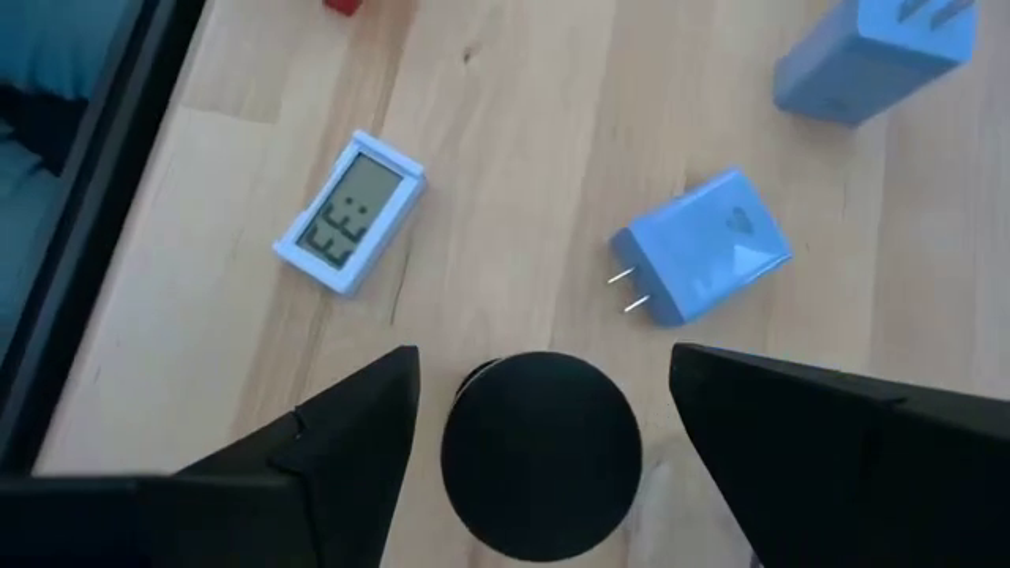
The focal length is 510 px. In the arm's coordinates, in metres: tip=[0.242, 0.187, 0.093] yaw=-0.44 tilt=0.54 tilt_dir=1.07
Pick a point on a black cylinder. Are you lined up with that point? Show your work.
Black cylinder: at (538, 458)
Going straight down, the gripper lands at: (550, 368)
Gap right in the image ≈ -0.003 m
Gap up in the image ≈ -0.019 m
Image right, in the arm's axes = (cos(yaw), sin(yaw)) = (cos(-0.44), sin(-0.44)) = (0.905, -0.426)
Image up, in the arm's axes = (-sin(yaw), cos(yaw)) = (0.426, 0.905)
Move = gap right · image right + gap up · image up = -0.003 · (0.905, -0.426) + (-0.019) · (0.426, 0.905) = (-0.011, -0.016) m
Target = tip + move = (0.242, 0.187) + (-0.011, -0.016) = (0.231, 0.171) m
Length of the move = √((-0.011)² + (-0.016)²) = 0.019 m
Lined up (within 0.02 m)? 0.019 < 0.02, so yes
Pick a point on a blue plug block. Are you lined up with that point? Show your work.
Blue plug block: at (698, 245)
Going straight down, the gripper lands at: (550, 368)
Gap right in the image ≈ 0.069 m
Gap up in the image ≈ 0.049 m
Image right, in the arm's axes = (cos(yaw), sin(yaw)) = (cos(-0.44), sin(-0.44)) = (0.905, -0.426)
Image up, in the arm's axes = (-sin(yaw), cos(yaw)) = (0.426, 0.905)
Move = gap right · image right + gap up · image up = 0.069 · (0.905, -0.426) + 0.049 · (0.426, 0.905) = (0.083, 0.015) m
Target = tip + move = (0.242, 0.187) + (0.083, 0.015) = (0.325, 0.202) m
Length of the move = √(0.083² + 0.015²) = 0.084 m
Lined up (within 0.02 m)? 0.084 ≥ 0.02, so no
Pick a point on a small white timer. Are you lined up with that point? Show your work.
Small white timer: at (351, 212)
Going straight down, the gripper lands at: (550, 368)
Gap right in the image ≈ -0.070 m
Gap up in the image ≈ 0.065 m
Image right, in the arm's axes = (cos(yaw), sin(yaw)) = (cos(-0.44), sin(-0.44)) = (0.905, -0.426)
Image up, in the arm's axes = (-sin(yaw), cos(yaw)) = (0.426, 0.905)
Move = gap right · image right + gap up · image up = -0.070 · (0.905, -0.426) + 0.065 · (0.426, 0.905) = (-0.036, 0.089) m
Target = tip + move = (0.242, 0.187) + (-0.036, 0.089) = (0.206, 0.276) m
Length of the move = √((-0.036)² + 0.089²) = 0.096 m
Lined up (within 0.02 m)? 0.096 ≥ 0.02, so no
